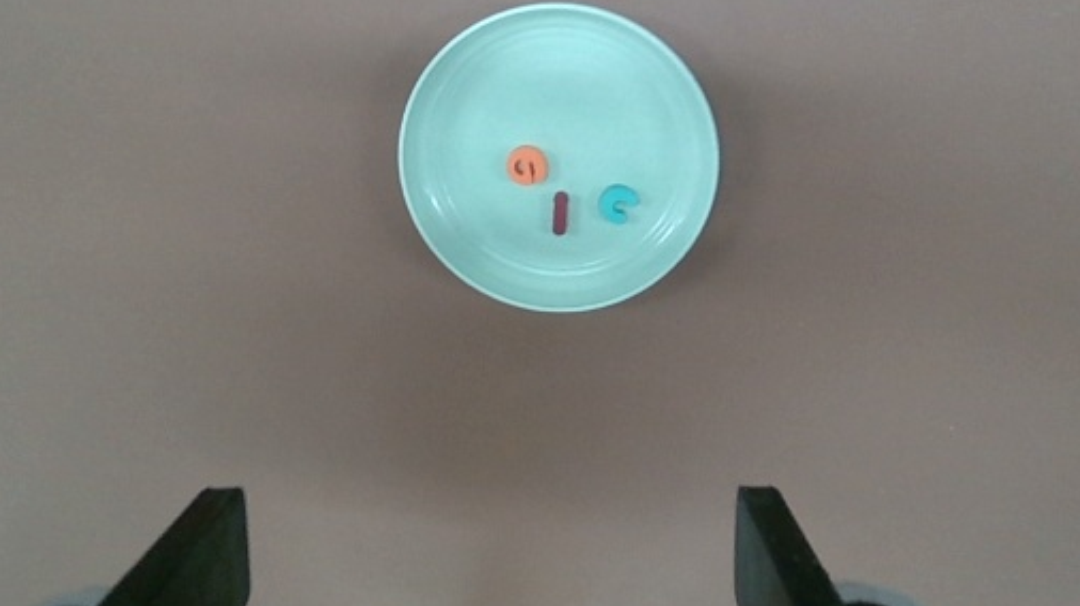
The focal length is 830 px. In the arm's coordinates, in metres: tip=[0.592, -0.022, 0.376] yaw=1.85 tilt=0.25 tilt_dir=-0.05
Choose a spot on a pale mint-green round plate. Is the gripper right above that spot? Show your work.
Pale mint-green round plate: pixel (570, 82)
Where the gripper would land: (578, 97)
Gap right in the picture ≈ -0.005 m
Gap up in the picture ≈ 0.010 m
Picture right, in the arm's axes = (cos(yaw), sin(yaw)) = (cos(1.85), sin(1.85)) = (-0.276, 0.961)
Picture up, in the arm's axes = (-sin(yaw), cos(yaw)) = (-0.961, -0.276)
Move = gap right × picture right + gap up × picture up = -0.005 × (-0.276, 0.961) + 0.010 × (-0.961, -0.276) = (-0.008, -0.008) m
New position = tip + move = (0.592, -0.022) + (-0.008, -0.008) = (0.584, -0.030) m
Length of the move = √((-0.008)² + (-0.008)²) = 0.011 m
Lined up (within 0.02 m)? 0.011 < 0.02, so yes
